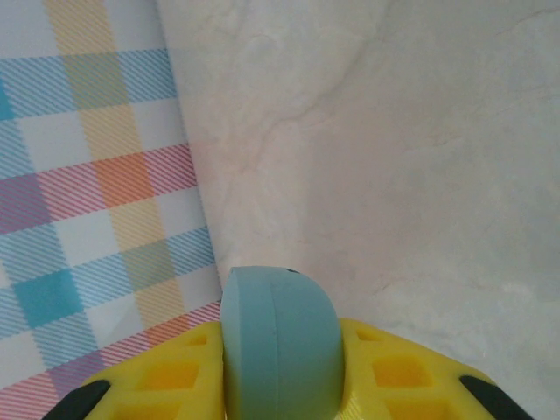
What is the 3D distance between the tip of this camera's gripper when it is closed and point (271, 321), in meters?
0.020

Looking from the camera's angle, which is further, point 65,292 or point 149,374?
point 65,292

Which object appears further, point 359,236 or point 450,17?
point 359,236

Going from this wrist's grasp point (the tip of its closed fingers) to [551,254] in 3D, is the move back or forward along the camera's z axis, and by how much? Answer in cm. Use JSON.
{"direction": "forward", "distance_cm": 5.7}

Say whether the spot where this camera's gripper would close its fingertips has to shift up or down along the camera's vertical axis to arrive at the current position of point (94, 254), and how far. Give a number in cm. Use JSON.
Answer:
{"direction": "down", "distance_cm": 4.4}

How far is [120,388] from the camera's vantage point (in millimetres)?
60

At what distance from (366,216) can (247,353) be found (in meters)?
0.196

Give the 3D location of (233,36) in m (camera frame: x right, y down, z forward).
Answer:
(-0.044, -0.182, 0.356)

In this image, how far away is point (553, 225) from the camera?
14.6 cm

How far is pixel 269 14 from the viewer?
28.7cm

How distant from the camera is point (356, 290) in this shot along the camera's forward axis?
289 mm

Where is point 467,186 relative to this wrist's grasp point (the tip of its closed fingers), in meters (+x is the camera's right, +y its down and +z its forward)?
(0.097, -0.048, 0.083)

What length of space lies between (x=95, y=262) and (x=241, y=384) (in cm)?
65.4

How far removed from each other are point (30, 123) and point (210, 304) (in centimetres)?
47.8

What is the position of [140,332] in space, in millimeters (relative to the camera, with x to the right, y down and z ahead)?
(-274, 245, 692)

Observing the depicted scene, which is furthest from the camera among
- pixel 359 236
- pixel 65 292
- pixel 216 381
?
pixel 65 292

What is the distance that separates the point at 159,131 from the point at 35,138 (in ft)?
0.655

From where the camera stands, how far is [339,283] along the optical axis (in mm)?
308

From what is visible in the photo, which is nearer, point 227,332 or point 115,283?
point 227,332

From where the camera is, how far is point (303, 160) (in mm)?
305

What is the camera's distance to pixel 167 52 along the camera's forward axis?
63.6 centimetres

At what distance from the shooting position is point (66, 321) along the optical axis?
2.050ft

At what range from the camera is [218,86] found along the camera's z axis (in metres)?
0.428

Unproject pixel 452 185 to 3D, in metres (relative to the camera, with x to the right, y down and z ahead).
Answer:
(0.095, -0.014, 0.183)

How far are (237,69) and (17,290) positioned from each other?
1.762ft

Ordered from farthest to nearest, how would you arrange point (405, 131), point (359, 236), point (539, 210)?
point (359, 236)
point (405, 131)
point (539, 210)

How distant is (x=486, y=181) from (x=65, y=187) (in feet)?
2.074
